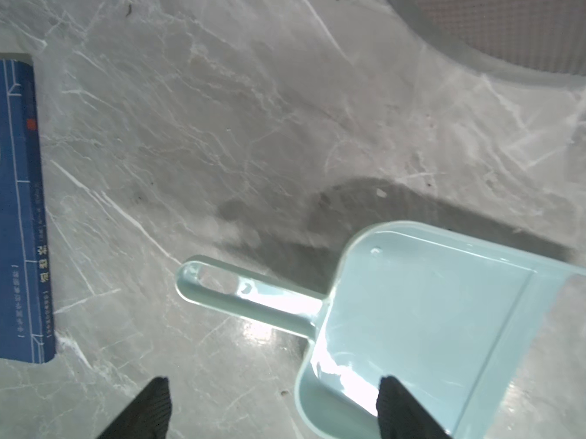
Along the viewing direction, how far away is the dustpan? Answer in a sentence.
The distance from the camera to the dustpan is 161 mm.
Determine the distance from the handle at pixel (265,300) to the dustpan at pixel (436,304). Answer in a sentence.
The real-world distance between the handle at pixel (265,300) and the dustpan at pixel (436,304) is approximately 96 mm.
What distance is the handle from the camera at? Answer in a sentence.
The handle sits 174 mm from the camera.
